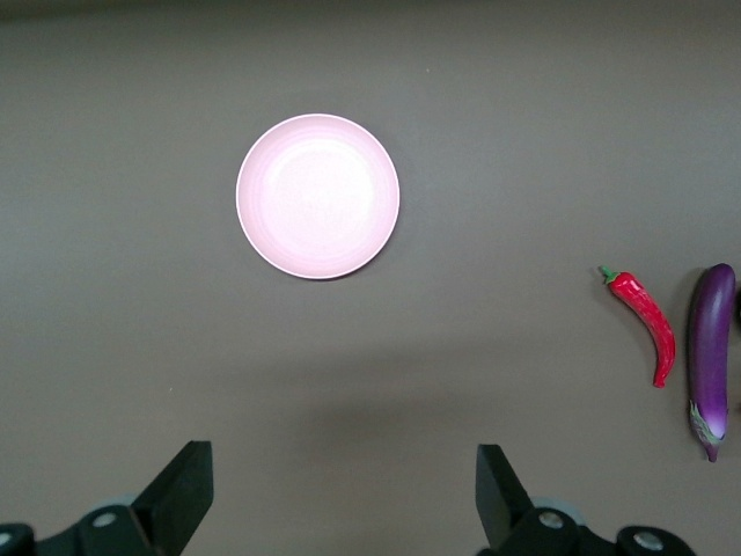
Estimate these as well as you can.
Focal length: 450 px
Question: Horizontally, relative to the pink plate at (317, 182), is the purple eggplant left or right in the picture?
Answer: right

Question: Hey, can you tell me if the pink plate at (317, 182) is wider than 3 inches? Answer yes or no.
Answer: yes

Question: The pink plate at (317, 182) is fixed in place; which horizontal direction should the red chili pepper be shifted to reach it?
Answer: left

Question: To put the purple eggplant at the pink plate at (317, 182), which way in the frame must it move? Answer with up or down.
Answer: up

